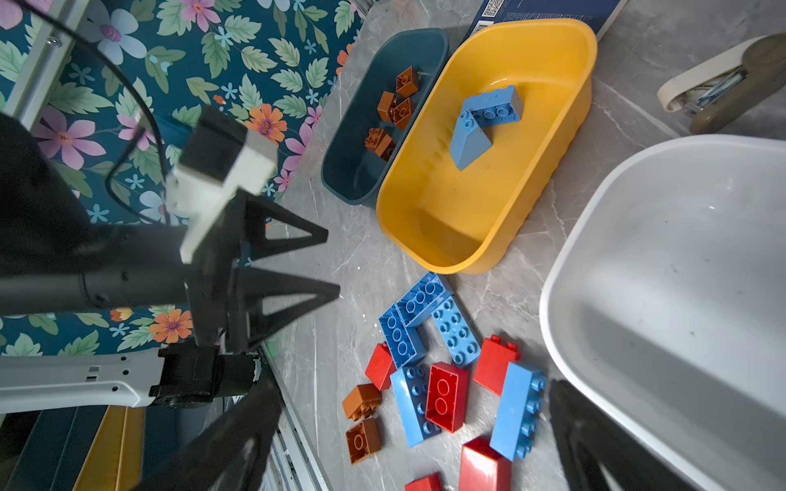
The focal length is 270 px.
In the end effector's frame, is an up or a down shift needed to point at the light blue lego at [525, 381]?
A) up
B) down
B
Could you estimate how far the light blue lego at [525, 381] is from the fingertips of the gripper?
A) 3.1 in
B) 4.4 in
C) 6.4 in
C
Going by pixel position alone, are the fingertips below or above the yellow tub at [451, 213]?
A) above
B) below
B
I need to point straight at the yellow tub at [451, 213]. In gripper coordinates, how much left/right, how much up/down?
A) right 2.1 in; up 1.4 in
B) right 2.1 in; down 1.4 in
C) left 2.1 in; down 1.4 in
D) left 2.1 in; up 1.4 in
B
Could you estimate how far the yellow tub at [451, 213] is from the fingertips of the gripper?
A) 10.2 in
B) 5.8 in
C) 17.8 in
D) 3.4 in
A
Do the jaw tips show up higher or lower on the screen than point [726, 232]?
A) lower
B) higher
A
